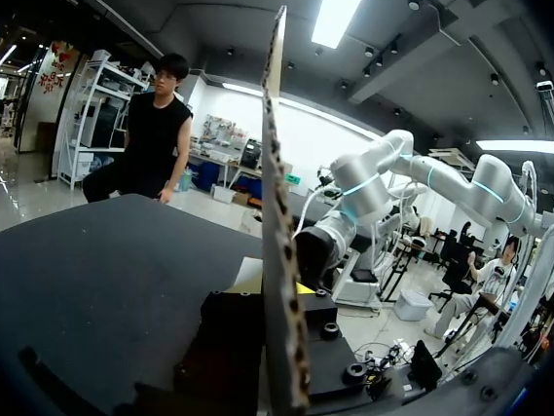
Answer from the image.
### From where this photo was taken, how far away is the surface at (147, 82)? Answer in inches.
~99.5 inches

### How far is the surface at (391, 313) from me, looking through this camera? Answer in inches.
~69.0 inches

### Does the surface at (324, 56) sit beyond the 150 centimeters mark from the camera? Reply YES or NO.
YES

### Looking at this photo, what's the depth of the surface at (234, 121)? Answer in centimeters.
~472.3 centimeters

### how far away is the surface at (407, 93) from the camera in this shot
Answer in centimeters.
~307.4 centimeters

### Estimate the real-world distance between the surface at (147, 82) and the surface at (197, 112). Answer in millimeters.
~2175 millimeters

